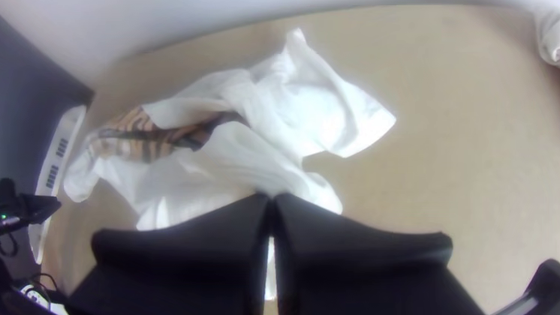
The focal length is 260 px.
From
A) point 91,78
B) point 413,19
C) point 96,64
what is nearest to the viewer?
point 413,19

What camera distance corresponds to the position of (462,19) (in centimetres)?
24.7

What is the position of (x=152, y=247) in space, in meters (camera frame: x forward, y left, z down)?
(0.039, 0.022, 0.016)

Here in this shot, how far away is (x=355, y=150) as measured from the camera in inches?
9.72

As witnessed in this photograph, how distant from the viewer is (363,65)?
290 millimetres

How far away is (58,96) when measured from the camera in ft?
3.77

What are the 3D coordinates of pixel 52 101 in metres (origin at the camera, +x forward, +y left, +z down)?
(1.116, 1.422, -0.299)

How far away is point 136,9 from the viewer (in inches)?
22.43

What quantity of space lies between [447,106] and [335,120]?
0.12 meters

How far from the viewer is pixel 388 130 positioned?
24.6 cm

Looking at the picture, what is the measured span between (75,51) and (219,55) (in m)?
1.05

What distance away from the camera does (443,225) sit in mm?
194

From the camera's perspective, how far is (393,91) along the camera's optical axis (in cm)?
26.1

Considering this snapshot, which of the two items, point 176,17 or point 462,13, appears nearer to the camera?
point 462,13

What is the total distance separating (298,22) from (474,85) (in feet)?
0.92

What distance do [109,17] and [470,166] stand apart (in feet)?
3.19

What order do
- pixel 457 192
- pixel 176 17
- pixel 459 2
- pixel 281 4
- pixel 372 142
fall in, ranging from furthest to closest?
pixel 176 17
pixel 281 4
pixel 459 2
pixel 372 142
pixel 457 192

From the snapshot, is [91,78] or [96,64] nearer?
[96,64]

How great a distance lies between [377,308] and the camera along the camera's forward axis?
0.03 metres

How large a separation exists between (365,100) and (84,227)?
1.856ft

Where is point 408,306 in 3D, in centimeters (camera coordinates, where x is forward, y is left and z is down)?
(3.3, -2.1, 2.5)

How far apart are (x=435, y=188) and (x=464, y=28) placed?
220 millimetres

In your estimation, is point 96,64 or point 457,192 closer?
point 457,192
